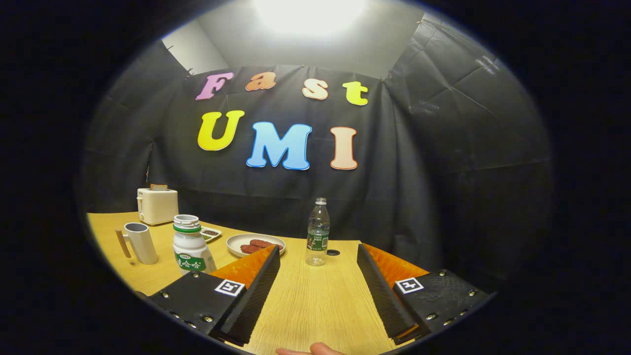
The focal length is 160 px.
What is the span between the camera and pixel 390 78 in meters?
0.84

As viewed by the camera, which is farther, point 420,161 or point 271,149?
point 271,149

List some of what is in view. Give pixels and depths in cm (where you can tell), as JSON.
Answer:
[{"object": "smooth wood table", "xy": [316, 295], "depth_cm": 25.2}, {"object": "clear plastic bottle", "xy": [318, 231]}]

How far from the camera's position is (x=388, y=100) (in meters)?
0.91

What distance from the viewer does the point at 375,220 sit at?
2.792 feet

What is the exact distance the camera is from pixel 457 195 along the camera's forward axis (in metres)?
0.41

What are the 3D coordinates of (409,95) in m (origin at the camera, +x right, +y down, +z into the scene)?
(0.497, -0.561, 0.664)

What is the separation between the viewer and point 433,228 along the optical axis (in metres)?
0.52

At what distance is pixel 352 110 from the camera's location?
0.95 m

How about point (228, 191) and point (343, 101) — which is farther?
point (343, 101)

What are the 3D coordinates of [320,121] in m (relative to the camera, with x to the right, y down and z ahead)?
(0.003, -0.434, 0.920)

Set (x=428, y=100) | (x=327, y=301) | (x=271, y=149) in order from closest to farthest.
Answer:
(x=327, y=301)
(x=428, y=100)
(x=271, y=149)

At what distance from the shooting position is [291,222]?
2.761 ft

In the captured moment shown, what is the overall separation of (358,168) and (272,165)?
19.15 inches

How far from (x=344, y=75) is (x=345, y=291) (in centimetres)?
145.0

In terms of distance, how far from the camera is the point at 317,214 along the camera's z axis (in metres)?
0.42

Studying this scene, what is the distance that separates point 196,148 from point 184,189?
12.58 inches

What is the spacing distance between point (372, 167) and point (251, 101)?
928 mm
